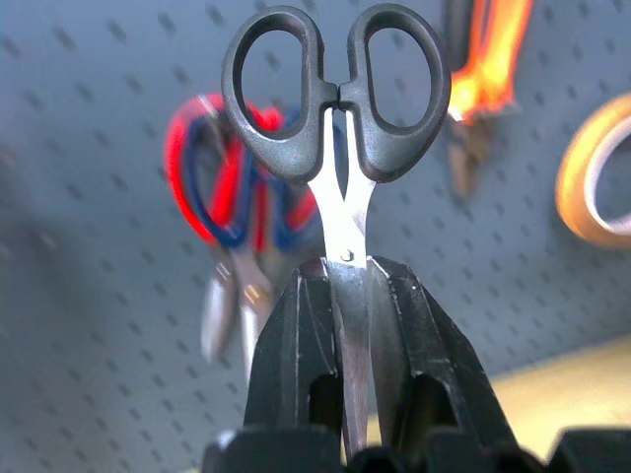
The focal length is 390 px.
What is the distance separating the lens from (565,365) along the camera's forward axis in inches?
14.41

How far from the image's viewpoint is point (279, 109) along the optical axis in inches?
8.39

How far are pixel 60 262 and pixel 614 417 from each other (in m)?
0.42

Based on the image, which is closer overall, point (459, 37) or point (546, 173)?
point (459, 37)

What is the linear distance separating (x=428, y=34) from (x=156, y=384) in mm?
276

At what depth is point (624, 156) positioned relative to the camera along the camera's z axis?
0.29 m

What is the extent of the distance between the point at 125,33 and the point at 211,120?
0.184 ft

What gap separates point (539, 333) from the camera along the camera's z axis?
0.35 meters

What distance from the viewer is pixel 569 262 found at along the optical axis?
322mm

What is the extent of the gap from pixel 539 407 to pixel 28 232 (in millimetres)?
402

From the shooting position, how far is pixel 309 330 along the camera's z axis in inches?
2.79

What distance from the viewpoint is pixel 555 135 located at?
266mm

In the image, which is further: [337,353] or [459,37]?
[459,37]

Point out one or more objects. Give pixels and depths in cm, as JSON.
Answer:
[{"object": "small black-handled scissors", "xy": [335, 90], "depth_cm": 10.7}]

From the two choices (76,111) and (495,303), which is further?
(495,303)

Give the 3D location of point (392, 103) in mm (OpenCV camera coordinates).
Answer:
(46, -80, 231)

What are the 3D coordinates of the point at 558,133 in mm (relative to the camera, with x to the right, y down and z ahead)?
(168, -73, 266)

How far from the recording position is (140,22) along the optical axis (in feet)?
0.61
